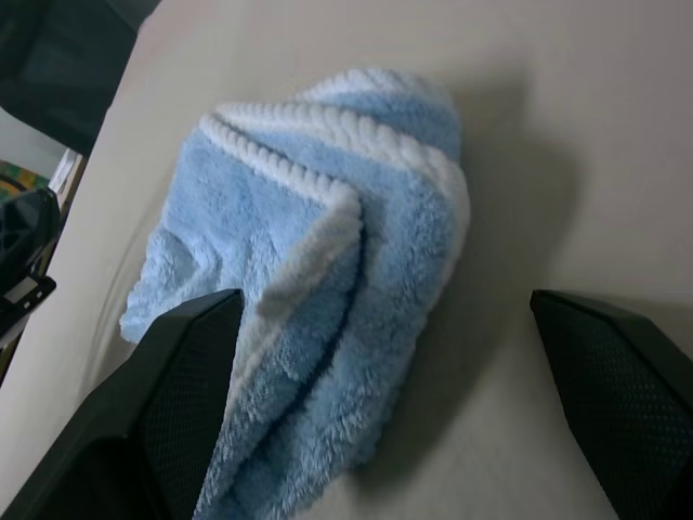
camera to the spot at pixel (357,439) longer than camera to the spot at pixel (304,173)? True or false? Answer: false
Give me the depth of the spot at pixel (515,445). Use mm. Digits only. Answer: 91
Which is closest to the camera between the spot at pixel (213,453) and the spot at pixel (133,364)? Answer: spot at pixel (133,364)
I want to know how far the spot at pixel (169,329) is from the camera. Use mm. Digits only. Answer: 73
What's the depth to the spot at pixel (586,371)? Use mm. Digits only. Answer: 79
Between the spot at pixel (213,453) and the spot at pixel (515,445), how far is it? Use mm. Digits only. Answer: 65
